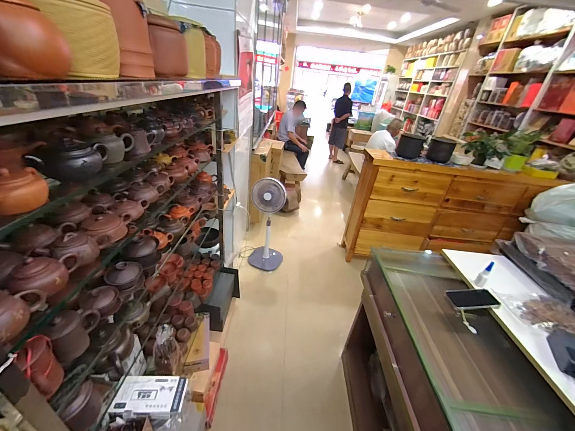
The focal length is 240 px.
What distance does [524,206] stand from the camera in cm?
194.2

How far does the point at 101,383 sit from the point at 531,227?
2.801m

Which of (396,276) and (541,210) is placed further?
(541,210)

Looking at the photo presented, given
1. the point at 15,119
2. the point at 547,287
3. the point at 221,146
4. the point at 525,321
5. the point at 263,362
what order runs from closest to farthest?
1. the point at 15,119
2. the point at 525,321
3. the point at 547,287
4. the point at 221,146
5. the point at 263,362

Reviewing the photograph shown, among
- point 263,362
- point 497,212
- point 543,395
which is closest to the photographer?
point 543,395

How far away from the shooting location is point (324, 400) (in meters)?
1.357

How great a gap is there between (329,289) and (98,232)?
174.3cm

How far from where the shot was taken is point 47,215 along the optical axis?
0.593 meters

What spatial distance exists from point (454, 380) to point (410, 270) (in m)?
0.497

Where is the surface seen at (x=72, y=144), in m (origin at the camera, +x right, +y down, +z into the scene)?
(-0.434, -0.144, 0.492)

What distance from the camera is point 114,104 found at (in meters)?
0.468

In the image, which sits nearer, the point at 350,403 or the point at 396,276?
the point at 396,276

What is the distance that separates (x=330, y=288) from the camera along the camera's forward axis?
2028mm

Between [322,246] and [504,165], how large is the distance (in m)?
1.630

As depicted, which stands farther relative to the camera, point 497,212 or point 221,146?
point 497,212

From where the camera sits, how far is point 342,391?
1389 millimetres

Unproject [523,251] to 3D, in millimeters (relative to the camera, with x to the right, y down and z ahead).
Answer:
(1035, 158, 1066)

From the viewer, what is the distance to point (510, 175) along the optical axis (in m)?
1.902

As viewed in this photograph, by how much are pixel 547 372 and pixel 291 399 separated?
3.679ft

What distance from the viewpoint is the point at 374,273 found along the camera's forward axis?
1.092 meters

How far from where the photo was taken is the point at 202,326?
1243 mm

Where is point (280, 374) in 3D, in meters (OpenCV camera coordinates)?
(-0.041, 0.934, 1.427)

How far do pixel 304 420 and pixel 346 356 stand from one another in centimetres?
39.1
